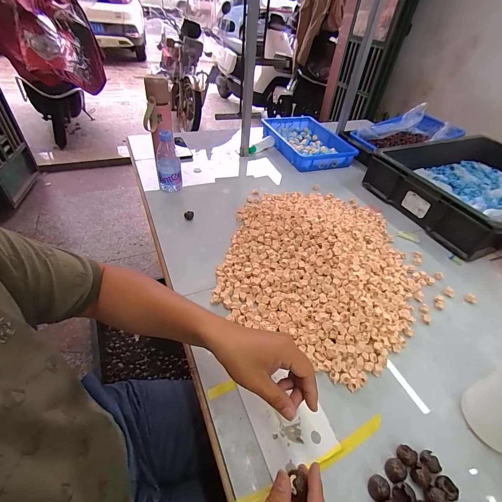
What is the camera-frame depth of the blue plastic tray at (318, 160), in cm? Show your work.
Edge pixels: (266, 118), (339, 168)
Physical size across the view ≈ 35.2 cm
Size in the image = √((339 - 266)² + (168 - 118)²) = 88 px
Focal length ≈ 270 px
Distance from the camera = focal length × physical size / size in the image = 270 × 35.2 / 88 = 108.0 cm
